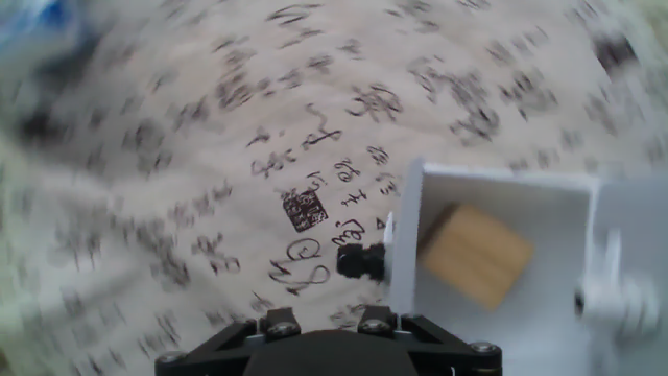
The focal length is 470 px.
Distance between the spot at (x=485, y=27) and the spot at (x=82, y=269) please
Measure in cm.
40.0 centimetres

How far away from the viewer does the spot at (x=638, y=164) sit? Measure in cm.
40.8 centimetres

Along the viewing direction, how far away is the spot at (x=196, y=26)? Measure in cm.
40.9 centimetres

